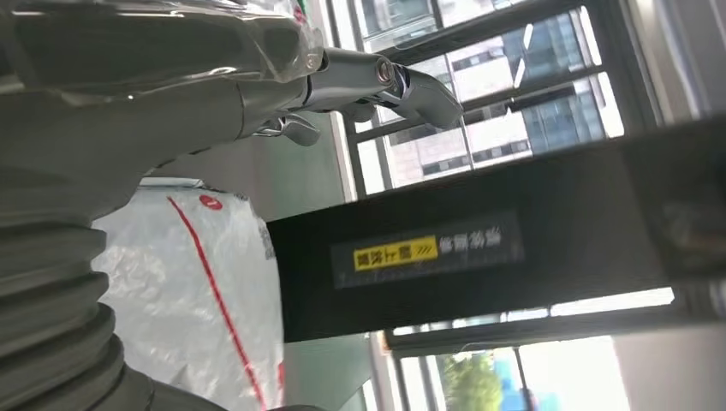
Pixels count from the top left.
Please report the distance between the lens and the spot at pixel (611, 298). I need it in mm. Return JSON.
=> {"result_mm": 352}
